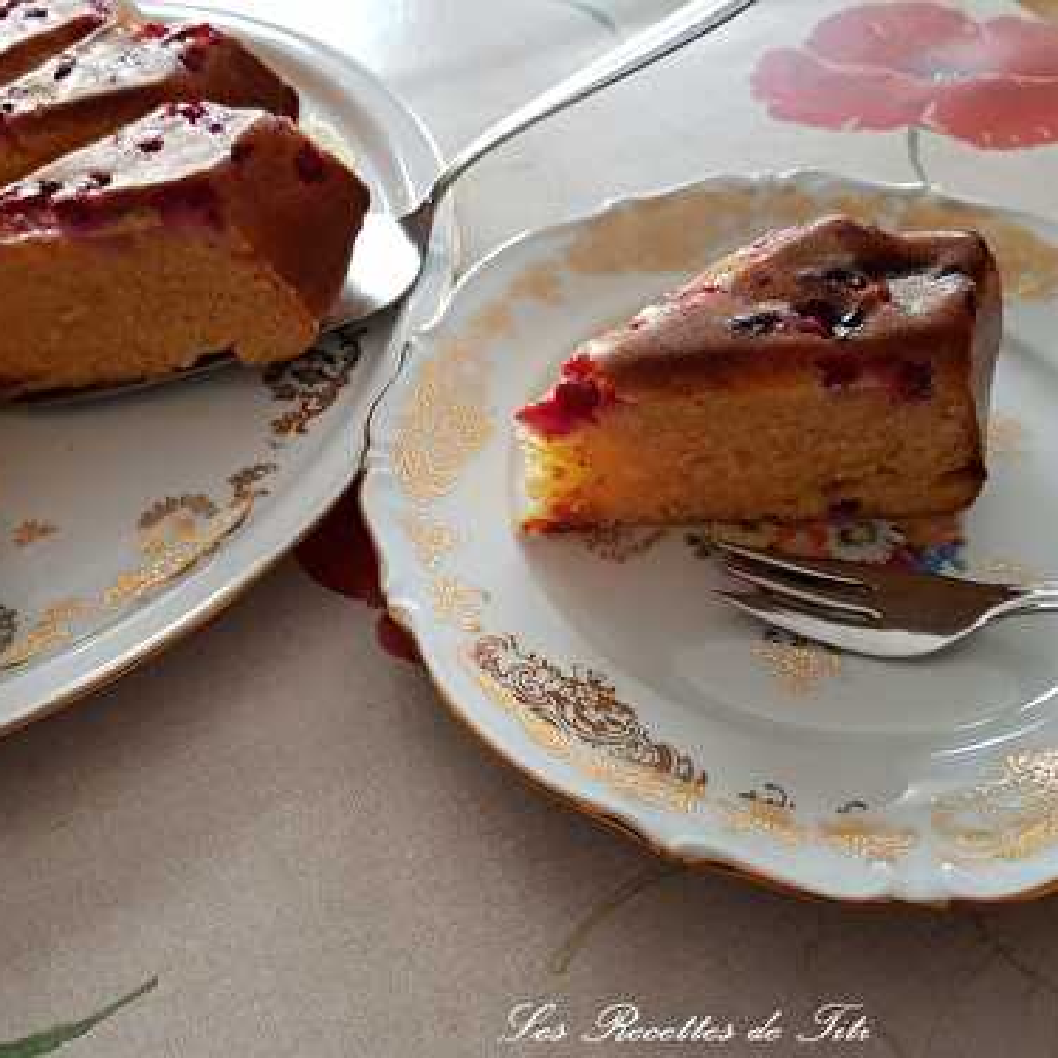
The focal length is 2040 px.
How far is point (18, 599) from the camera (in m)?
0.43
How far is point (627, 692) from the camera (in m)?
0.39
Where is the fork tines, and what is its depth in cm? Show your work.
Pixel: (797, 588)
Endpoints: (723, 568), (881, 613)
Apparent span = √((881 − 723)² + (613 − 568)²) = 164 px
Real span ≈ 3.2 cm
Depth = focal length × real span / apparent span = 2040 × 3.2 / 164 = 39.8 cm
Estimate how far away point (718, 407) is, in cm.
41.5
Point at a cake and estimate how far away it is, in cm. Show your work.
Pixel: (782, 387)
Endpoints: (529, 466), (997, 325)
Apparent span = √((997 − 529)² + (466 − 325)²) = 489 px
Real span ≈ 10.0 cm
Depth = focal length × real span / apparent span = 2040 × 10.0 / 489 = 41.7 cm
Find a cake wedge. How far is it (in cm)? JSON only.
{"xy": [134, 260], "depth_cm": 46.8}
